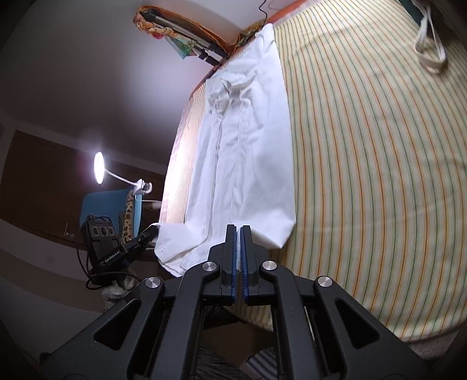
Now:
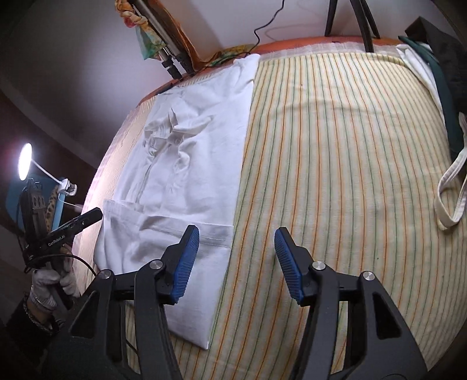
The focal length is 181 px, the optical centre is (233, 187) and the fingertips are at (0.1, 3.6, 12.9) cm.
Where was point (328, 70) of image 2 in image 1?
[320, 14]
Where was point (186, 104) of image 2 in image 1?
[233, 73]
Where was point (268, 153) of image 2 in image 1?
[300, 75]
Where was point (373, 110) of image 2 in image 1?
[355, 25]
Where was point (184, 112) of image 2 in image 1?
[234, 78]
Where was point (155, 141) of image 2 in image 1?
[219, 103]
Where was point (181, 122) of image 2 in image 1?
[234, 83]
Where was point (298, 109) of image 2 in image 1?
[309, 45]
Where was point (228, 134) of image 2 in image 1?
[271, 75]
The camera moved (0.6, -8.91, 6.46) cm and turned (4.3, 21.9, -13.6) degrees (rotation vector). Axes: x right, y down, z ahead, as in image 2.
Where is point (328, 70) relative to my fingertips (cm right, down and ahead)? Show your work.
Same point in image 1: (320, 14)
Lens distortion: too large to triangulate
Depth ≈ 18.7 cm
Right of the camera ≈ 13.4 cm
Down from the camera ≈ -16.5 cm
Offset = (right, down, depth) - fingertips = (13.4, -16.5, 18.7) - (0.1, 3.6, 12.9) = (13.3, -20.1, 5.8) cm
Between the fingers? no
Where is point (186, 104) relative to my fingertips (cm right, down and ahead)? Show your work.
Same point in image 1: (233, 73)
Lens distortion: too large to triangulate
Depth ≈ 28.1 cm
Right of the camera ≈ -8.0 cm
Down from the camera ≈ -14.3 cm
Offset = (right, down, depth) - fingertips = (-8.0, -14.3, 28.1) - (0.1, 3.6, 12.9) = (-8.1, -17.9, 15.2) cm
Between the fingers? no
